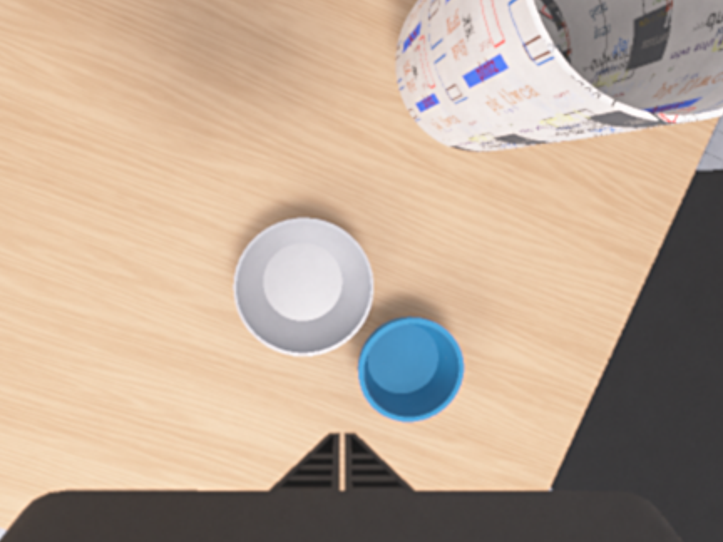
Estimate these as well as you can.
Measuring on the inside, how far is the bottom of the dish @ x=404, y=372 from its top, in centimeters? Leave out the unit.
3.1

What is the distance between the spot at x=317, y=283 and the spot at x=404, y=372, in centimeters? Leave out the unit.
9.8

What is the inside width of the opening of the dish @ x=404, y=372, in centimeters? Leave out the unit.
7.1

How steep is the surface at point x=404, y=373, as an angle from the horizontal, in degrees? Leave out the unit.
0

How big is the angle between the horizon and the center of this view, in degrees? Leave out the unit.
79

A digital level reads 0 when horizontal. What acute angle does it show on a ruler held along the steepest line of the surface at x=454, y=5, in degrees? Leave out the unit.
90

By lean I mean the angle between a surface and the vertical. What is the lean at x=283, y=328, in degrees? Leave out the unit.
41

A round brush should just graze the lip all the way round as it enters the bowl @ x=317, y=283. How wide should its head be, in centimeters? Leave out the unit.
9.5

